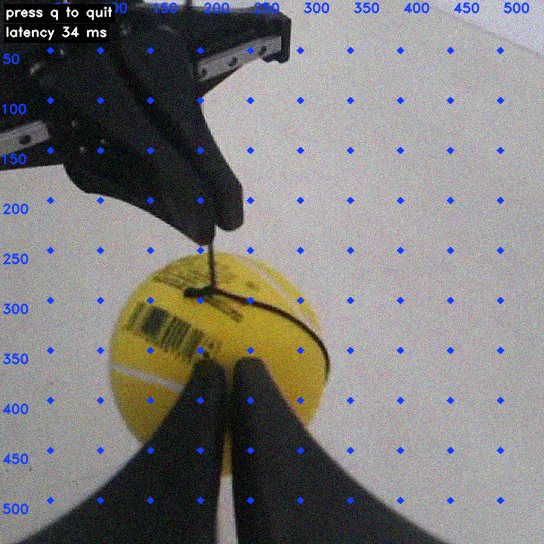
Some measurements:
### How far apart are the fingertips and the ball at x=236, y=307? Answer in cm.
1.9

